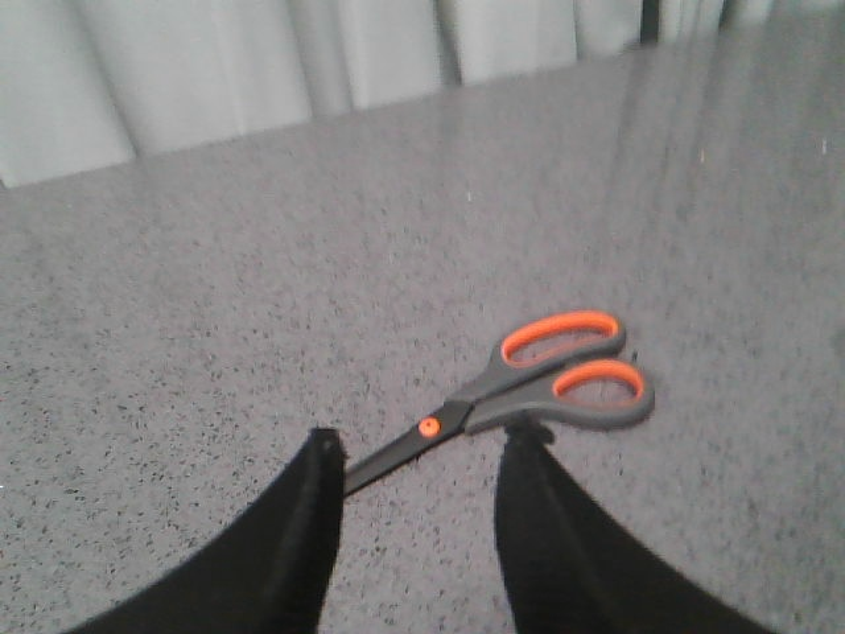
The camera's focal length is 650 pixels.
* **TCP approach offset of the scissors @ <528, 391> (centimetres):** 19
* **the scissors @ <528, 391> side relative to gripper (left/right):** right
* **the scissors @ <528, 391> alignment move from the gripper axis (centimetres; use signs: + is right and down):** 6, 9
